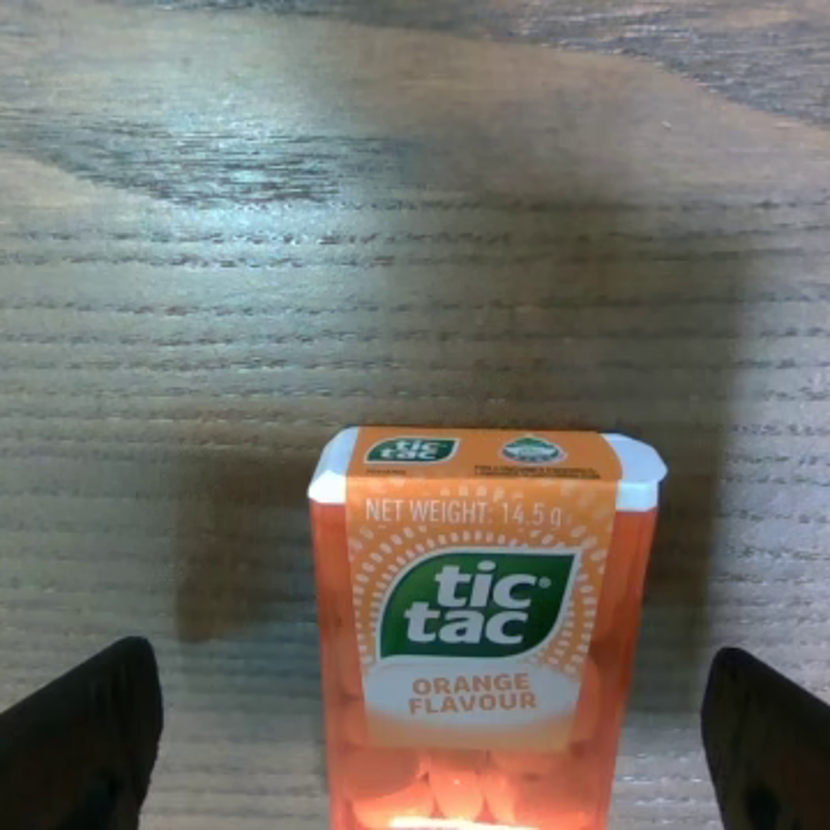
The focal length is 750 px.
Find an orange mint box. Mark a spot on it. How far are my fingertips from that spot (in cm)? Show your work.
Where the fingertips would meet: at (417, 693), depth ≈ 9.6 cm
Orange mint box: at (485, 526), depth ≈ 8.1 cm
Ahead = object depth − fingertip depth = 8.1 − 9.6 = -1.5 cm
Right of the fingertips ≈ 0.7 cm
Down from the fingertips ≈ -2.4 cm
Distance = √(ahead² + right² + down²) = √((-1.5)² + 0.7² + (-2.4)²) = 2.9 cm
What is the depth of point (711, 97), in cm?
8.1
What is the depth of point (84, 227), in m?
0.09
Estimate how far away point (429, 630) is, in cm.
8.5
